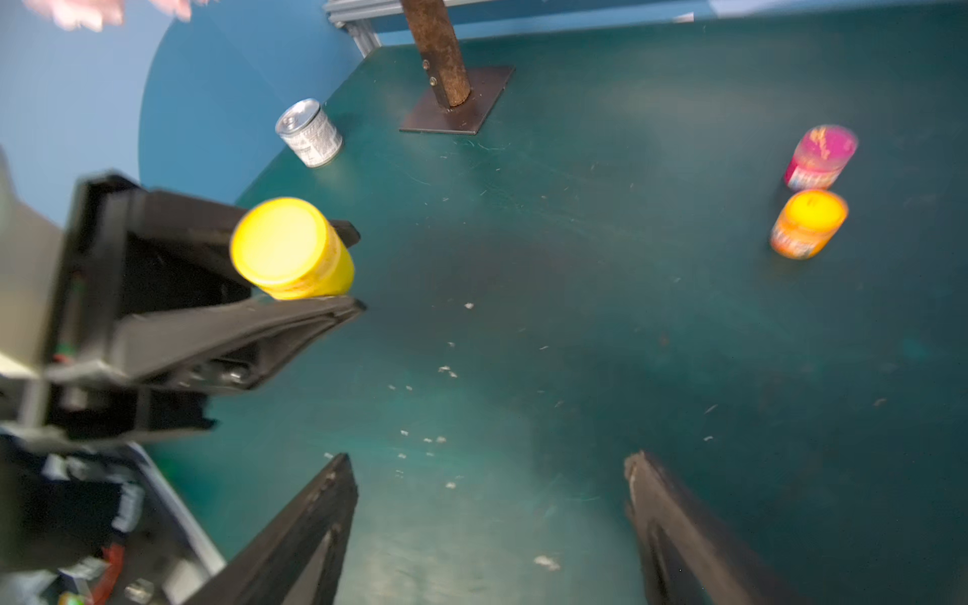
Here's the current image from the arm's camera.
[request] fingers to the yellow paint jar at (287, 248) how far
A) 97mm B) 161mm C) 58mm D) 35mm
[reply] A) 97mm
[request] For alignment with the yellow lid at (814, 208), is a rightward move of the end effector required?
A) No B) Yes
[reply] B) Yes
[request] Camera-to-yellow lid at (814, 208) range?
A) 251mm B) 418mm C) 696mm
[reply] A) 251mm
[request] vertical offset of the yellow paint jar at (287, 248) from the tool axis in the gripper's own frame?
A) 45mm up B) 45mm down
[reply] A) 45mm up
